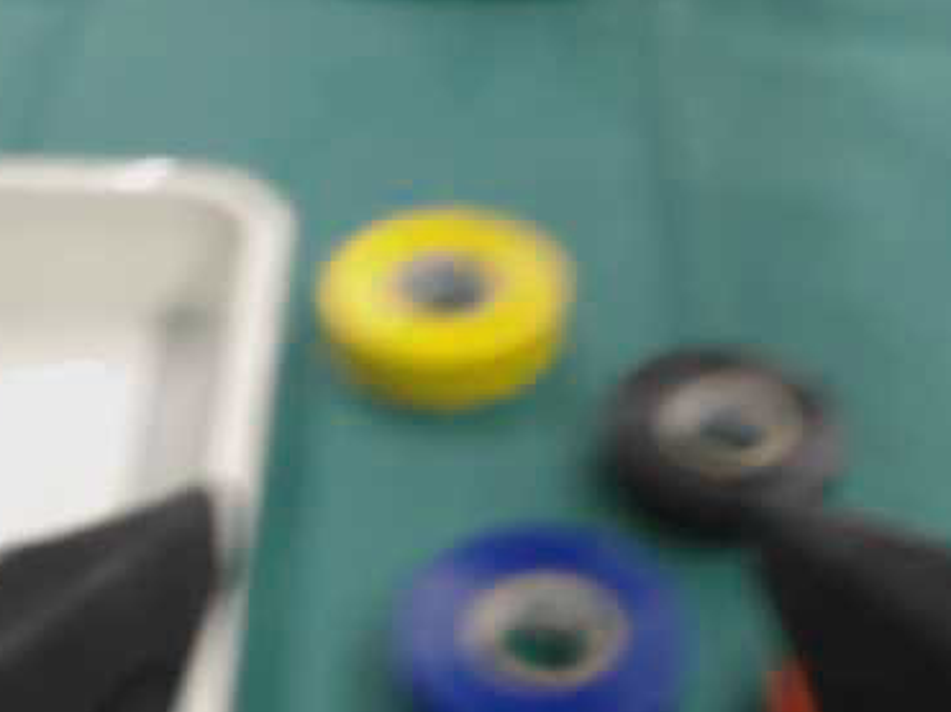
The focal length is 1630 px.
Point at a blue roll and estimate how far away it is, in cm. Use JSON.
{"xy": [537, 639], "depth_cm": 44.1}
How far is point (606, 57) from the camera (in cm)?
67.3
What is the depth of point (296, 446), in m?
0.489
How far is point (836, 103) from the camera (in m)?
0.657
